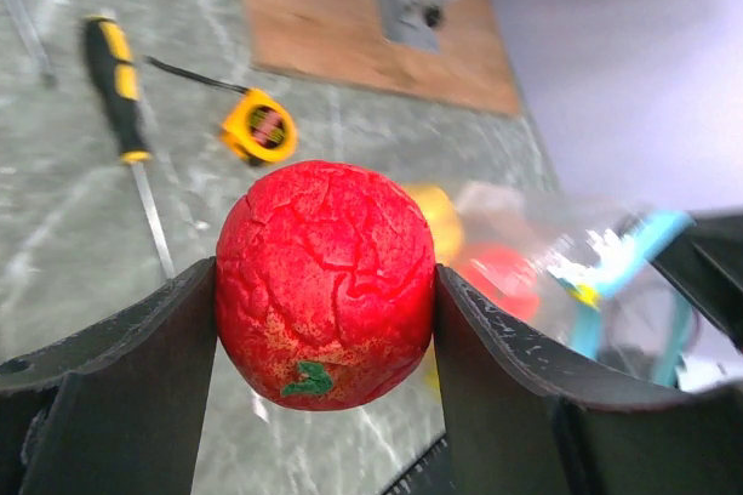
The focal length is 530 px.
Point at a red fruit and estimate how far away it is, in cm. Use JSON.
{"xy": [324, 248], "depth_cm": 12.2}
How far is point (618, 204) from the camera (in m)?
0.761
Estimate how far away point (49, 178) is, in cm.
32.8
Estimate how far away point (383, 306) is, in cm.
12.2
